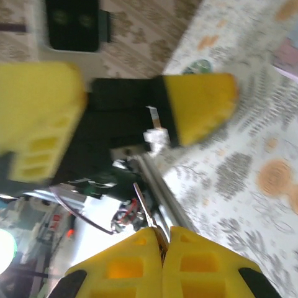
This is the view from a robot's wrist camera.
the floral cloth at <281, 205> depth along approach from the gripper tips (centimeters):
11.7
gripper lateral delta to the floral cloth at <281, 205> (centimeters; count right as positive):
11.8
